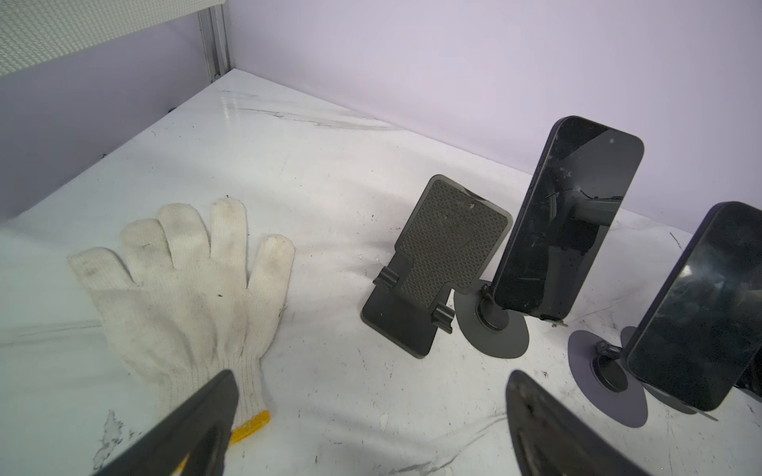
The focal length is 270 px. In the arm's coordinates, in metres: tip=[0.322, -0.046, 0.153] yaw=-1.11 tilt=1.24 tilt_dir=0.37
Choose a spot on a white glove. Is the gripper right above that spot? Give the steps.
White glove: at (189, 324)
Where the gripper would land: (331, 443)
Error right in the image ≈ -0.117 m
Error up in the image ≈ 0.066 m
Image right, in the arm's axes = (cos(yaw), sin(yaw)) = (cos(-1.11), sin(-1.11)) = (0.445, -0.896)
Image up, in the arm's axes = (-sin(yaw), cos(yaw)) = (0.896, 0.445)
Move = error right · image right + error up · image up = -0.117 · (0.445, -0.896) + 0.066 · (0.896, 0.445) = (0.007, 0.134) m
Target = tip + move = (0.322, -0.046) + (0.007, 0.134) = (0.329, 0.088) m
Distance to move = √(0.007² + 0.134²) = 0.134 m
Lined up (within 0.02 m)? 0.134 ≥ 0.02, so no
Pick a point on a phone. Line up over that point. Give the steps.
Phone: at (591, 157)
Where the gripper would land: (331, 443)
Error right in the image ≈ 0.157 m
Error up in the image ≈ 0.144 m
Image right, in the arm's axes = (cos(yaw), sin(yaw)) = (cos(-1.11), sin(-1.11)) = (0.445, -0.896)
Image up, in the arm's axes = (-sin(yaw), cos(yaw)) = (0.896, 0.445)
Move = error right · image right + error up · image up = 0.157 · (0.445, -0.896) + 0.144 · (0.896, 0.445) = (0.199, -0.077) m
Target = tip + move = (0.322, -0.046) + (0.199, -0.077) = (0.521, -0.123) m
Distance to move = √(0.199² + (-0.077)²) = 0.213 m
Lined up before moving (within 0.02 m)? 0.213 ≥ 0.02, so no
